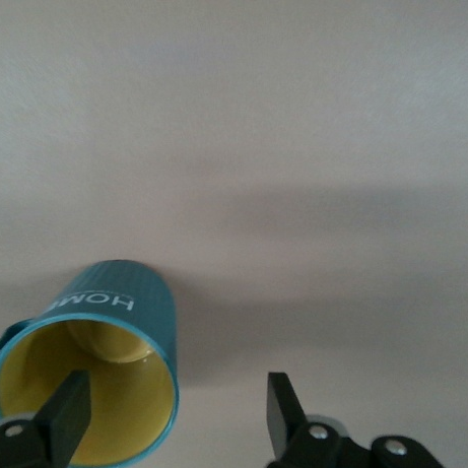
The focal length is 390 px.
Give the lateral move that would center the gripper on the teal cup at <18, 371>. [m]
0.085 meters left, approximately.
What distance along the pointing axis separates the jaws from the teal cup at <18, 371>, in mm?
The teal cup at <18, 371>: 34 millimeters.
